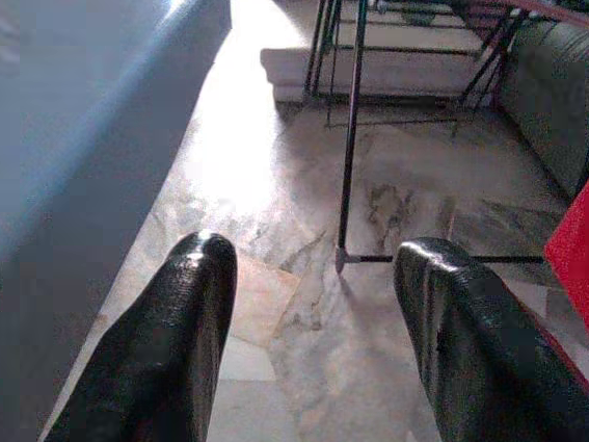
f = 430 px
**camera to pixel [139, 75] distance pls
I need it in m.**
0.15 m

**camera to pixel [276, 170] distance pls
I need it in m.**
1.28 m

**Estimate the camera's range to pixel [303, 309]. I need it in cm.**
91 cm

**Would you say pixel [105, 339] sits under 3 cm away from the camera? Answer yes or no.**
no

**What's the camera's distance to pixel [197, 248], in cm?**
9 cm

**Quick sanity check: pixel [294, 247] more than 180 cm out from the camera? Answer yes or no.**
no

